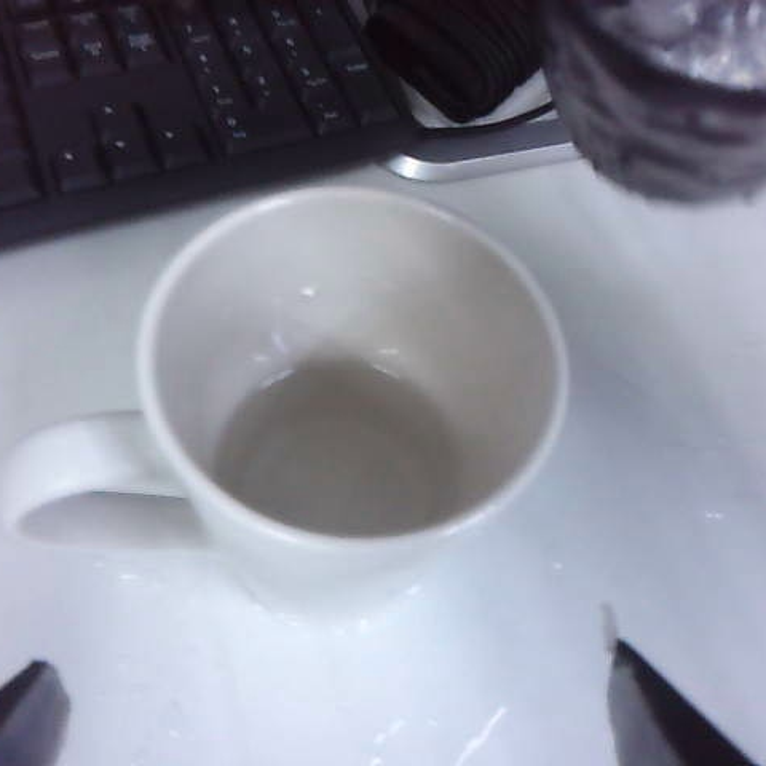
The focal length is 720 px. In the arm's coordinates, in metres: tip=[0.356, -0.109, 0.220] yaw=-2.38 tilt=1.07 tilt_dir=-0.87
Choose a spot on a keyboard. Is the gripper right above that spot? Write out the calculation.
Keyboard: at (66, 112)
Spot straight below the gripper: below the image
Gap right in the image ≈ -0.114 m
Gap up in the image ≈ 0.222 m
Image right, in the arm's axes = (cos(yaw), sin(yaw)) = (cos(-2.38), sin(-2.38)) = (-0.724, -0.690)
Image up, in the arm's axes = (-sin(yaw), cos(yaw)) = (0.690, -0.724)
Move = gap right × image right + gap up × image up = -0.114 × (-0.724, -0.690) + 0.222 × (0.690, -0.724) = (0.236, -0.082) m
Goal = tip + move = (0.356, -0.109) + (0.236, -0.082) = (0.592, -0.191) m
Distance to move = √(0.236² + (-0.082)²) = 0.250 m
Lined up (within 0.02 m)? 0.250 ≥ 0.02, so no
